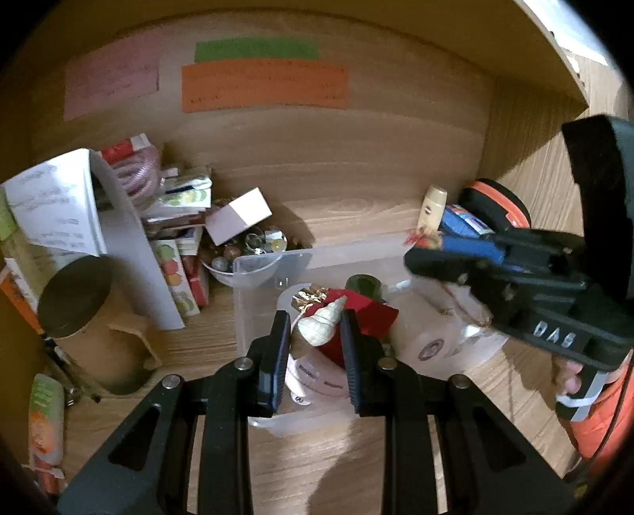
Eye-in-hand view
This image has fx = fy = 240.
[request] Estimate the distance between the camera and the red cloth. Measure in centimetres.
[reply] 21.2 centimetres
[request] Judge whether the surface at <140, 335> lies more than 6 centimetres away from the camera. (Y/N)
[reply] Y
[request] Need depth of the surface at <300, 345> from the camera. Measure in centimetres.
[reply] 11.7 centimetres
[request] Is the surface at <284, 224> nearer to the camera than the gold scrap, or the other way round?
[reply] The gold scrap
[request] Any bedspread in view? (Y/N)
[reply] N
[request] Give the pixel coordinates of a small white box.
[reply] <238, 216>
